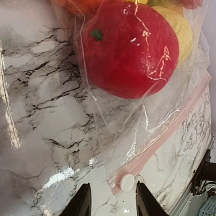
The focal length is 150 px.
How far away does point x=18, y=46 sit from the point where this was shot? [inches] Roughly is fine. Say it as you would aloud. Four inches
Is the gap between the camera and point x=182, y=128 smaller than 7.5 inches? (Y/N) N
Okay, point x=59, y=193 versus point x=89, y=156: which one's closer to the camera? Point x=59, y=193
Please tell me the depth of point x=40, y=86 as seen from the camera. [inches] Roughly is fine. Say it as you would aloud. Four inches
